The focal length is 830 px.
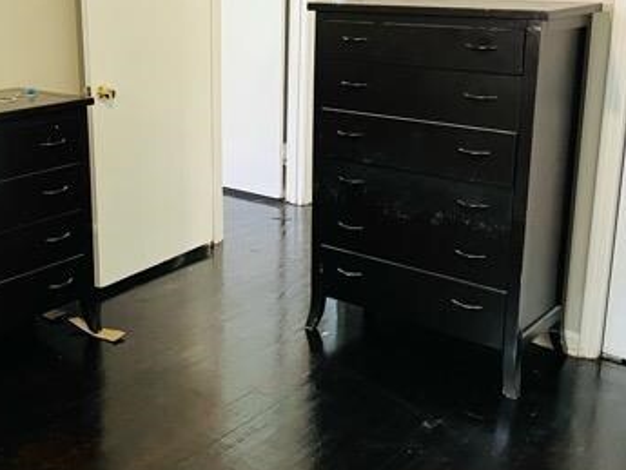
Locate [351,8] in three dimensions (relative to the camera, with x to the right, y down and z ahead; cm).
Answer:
(13, -79, 287)

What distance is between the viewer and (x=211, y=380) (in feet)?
9.72

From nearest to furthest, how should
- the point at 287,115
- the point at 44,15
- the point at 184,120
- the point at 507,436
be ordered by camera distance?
the point at 507,436
the point at 44,15
the point at 184,120
the point at 287,115

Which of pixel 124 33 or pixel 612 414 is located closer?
pixel 612 414

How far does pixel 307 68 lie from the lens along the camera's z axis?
15.6 ft

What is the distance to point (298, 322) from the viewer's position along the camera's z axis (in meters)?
3.47

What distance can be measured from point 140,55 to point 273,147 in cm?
158

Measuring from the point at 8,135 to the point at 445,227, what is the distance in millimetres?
1525

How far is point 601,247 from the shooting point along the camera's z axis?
3.14 meters

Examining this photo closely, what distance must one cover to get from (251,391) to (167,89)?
4.99 feet

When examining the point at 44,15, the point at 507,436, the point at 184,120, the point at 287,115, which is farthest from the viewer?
the point at 287,115

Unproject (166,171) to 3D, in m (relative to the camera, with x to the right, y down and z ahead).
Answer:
(-0.69, -0.30, 3.84)

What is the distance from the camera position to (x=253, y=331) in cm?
336

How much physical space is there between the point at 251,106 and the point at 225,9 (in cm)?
59

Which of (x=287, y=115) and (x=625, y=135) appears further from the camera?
(x=287, y=115)

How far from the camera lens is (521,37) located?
8.50ft

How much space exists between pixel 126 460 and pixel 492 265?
4.37ft

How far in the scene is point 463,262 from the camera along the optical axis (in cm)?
291

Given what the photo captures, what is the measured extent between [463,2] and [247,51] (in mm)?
2086

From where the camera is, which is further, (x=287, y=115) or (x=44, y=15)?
(x=287, y=115)

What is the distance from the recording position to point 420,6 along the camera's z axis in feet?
9.05

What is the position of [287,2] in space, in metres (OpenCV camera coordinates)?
(-0.14, -1.32, 4.66)

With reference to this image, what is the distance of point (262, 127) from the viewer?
16.4ft
